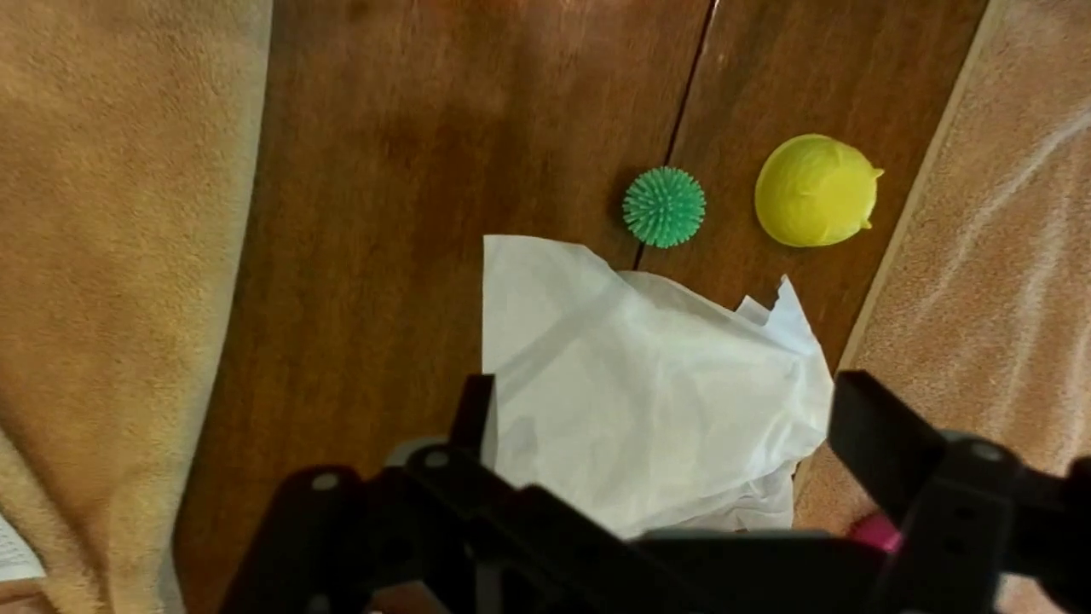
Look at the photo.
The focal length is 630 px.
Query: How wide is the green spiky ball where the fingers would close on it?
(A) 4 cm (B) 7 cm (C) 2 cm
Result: A
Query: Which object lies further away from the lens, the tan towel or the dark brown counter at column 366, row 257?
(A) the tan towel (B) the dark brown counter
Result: A
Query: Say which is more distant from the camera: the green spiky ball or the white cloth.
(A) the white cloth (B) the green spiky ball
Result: A
